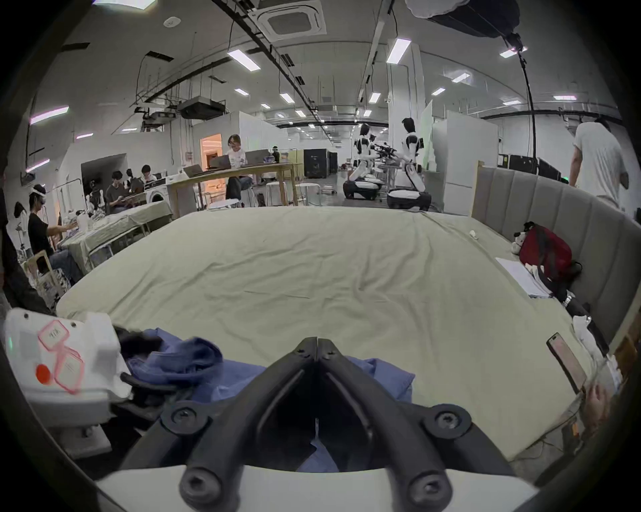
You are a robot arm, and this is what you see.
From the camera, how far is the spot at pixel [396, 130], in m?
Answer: 4.52 m
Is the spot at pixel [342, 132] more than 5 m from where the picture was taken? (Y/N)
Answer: Y
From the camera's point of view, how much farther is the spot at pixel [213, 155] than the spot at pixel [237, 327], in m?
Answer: 5.84 m
